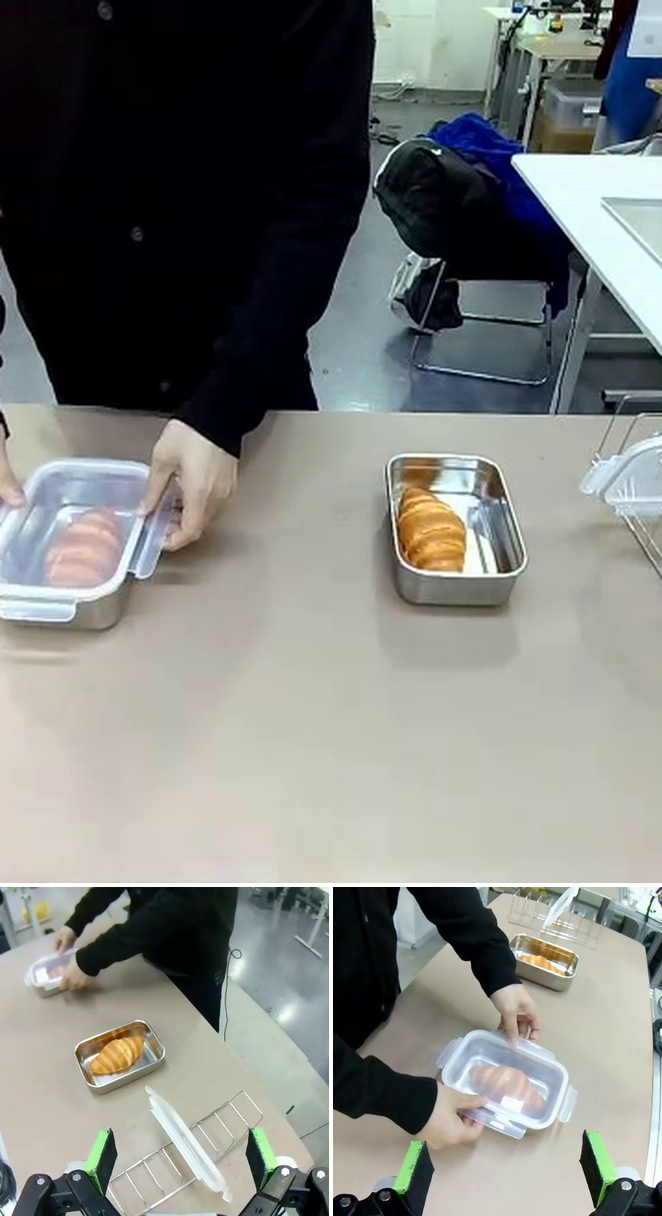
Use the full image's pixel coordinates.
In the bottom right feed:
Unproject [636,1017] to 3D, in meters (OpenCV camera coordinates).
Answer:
(0.369, -0.093, 0.674)

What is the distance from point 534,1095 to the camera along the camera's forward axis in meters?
0.461

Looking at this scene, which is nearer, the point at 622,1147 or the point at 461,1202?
the point at 461,1202

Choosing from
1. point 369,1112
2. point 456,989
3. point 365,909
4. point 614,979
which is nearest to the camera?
point 369,1112

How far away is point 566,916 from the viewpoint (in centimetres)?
94.8

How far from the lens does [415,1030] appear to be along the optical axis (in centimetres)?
54.6

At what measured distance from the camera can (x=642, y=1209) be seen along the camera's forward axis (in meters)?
0.085

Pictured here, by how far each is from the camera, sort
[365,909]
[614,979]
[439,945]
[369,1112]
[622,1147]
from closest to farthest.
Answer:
[369,1112] < [365,909] < [622,1147] < [614,979] < [439,945]

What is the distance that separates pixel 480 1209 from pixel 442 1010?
400mm

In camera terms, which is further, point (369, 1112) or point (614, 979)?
point (614, 979)

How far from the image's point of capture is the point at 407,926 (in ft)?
6.646

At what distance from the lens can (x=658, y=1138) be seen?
0.632 m

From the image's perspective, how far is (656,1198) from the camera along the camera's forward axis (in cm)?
8.5

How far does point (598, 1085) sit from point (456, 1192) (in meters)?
0.337

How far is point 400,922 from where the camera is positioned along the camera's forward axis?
79.69 inches

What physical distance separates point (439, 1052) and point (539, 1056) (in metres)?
0.190

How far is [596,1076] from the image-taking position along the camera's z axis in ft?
1.784

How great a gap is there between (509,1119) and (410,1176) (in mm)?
316

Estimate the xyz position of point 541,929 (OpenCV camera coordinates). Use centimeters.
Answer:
(14.2, -40.6, 85.6)

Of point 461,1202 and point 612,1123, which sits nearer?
point 461,1202

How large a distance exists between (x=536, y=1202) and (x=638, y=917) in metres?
1.761

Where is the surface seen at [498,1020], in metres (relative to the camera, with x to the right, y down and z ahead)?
(0.002, -0.066, 0.592)

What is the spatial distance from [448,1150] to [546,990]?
1.467ft
